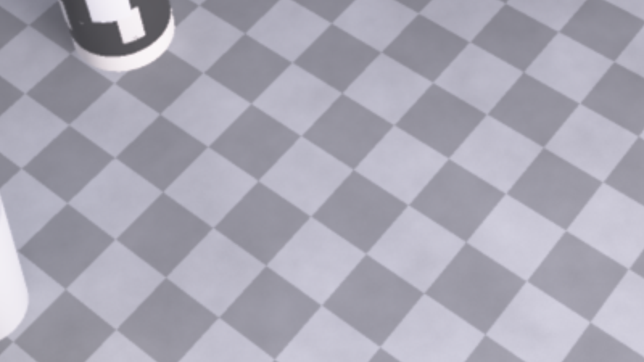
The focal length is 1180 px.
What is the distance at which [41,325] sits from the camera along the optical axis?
0.671 metres

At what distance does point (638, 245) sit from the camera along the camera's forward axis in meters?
0.681

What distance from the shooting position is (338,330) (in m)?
0.661

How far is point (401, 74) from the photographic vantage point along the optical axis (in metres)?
0.753
